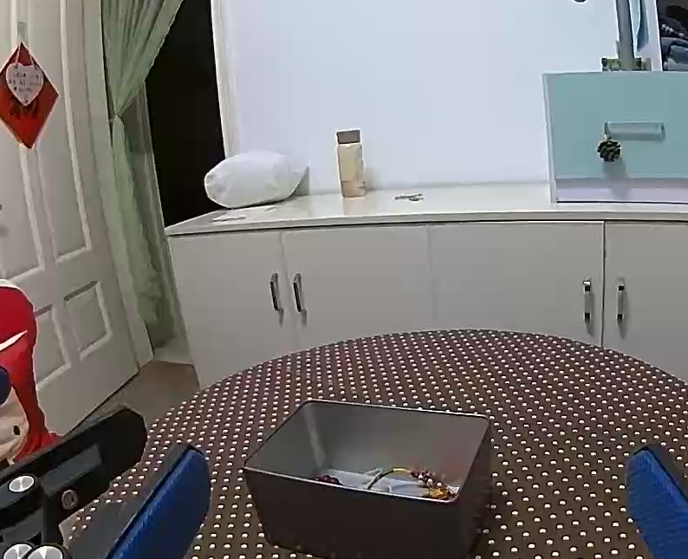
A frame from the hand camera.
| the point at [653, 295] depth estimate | 0.97 meters. |
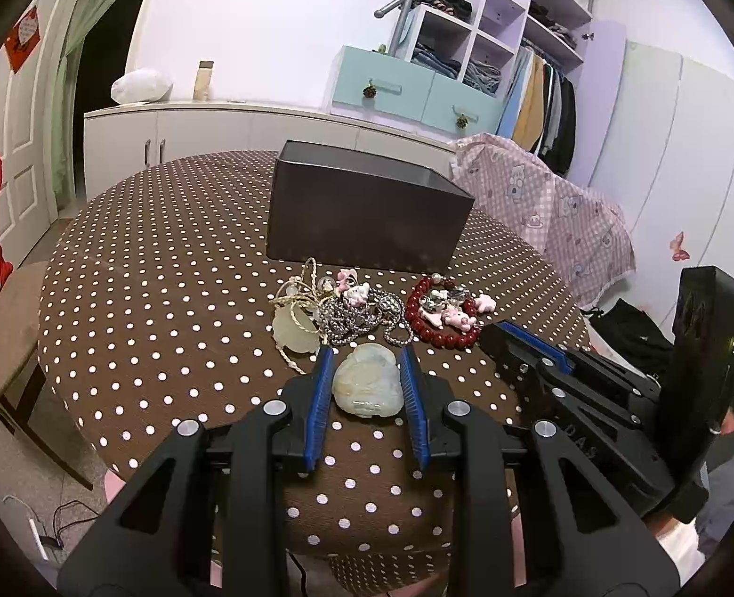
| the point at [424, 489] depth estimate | 0.09 meters. |
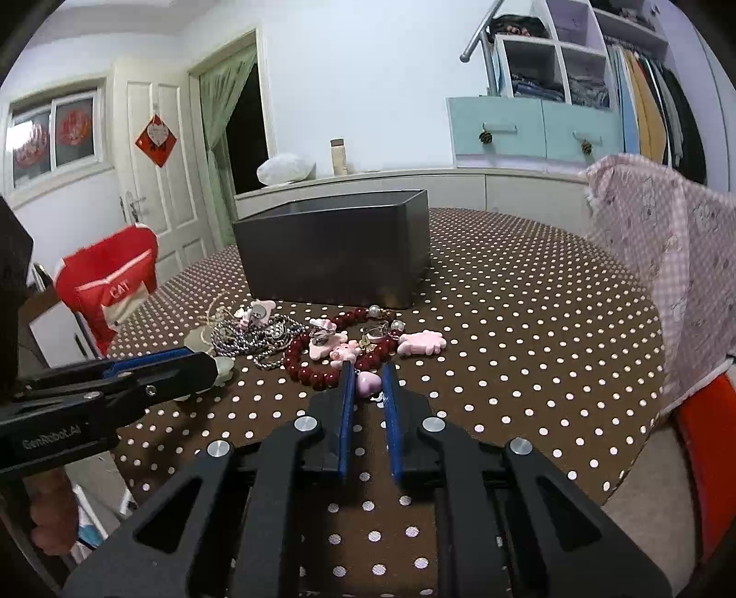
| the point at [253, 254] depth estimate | 0.21 meters. |
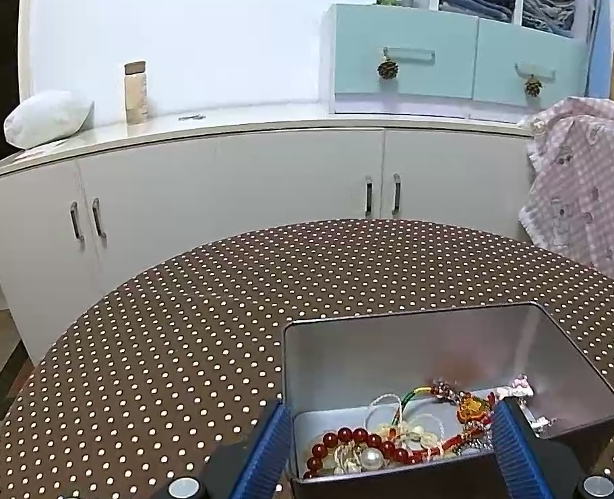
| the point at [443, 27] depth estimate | 0.92 meters. |
